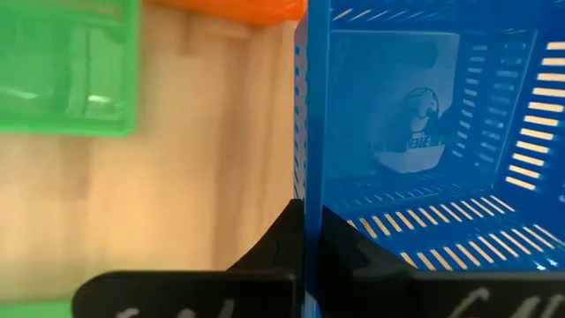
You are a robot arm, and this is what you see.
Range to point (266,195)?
31.2 cm

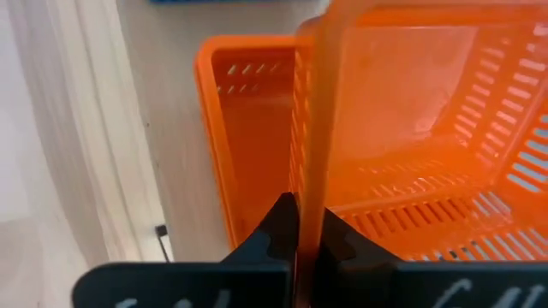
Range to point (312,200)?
6.9 cm

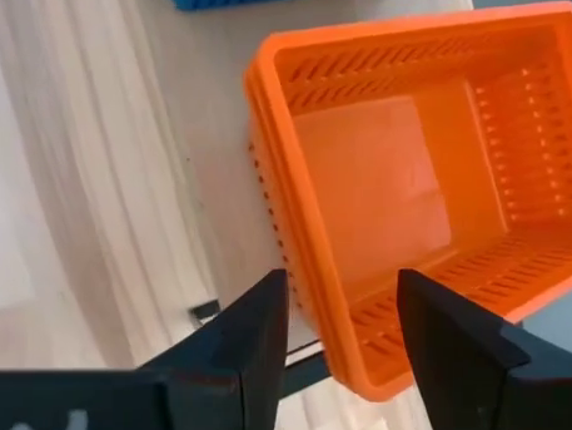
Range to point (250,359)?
6.2 cm

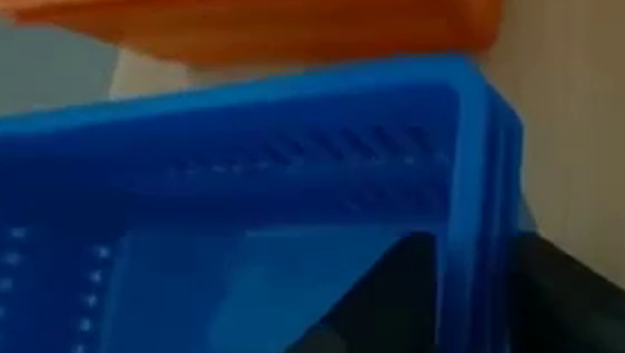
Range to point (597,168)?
16.0 cm

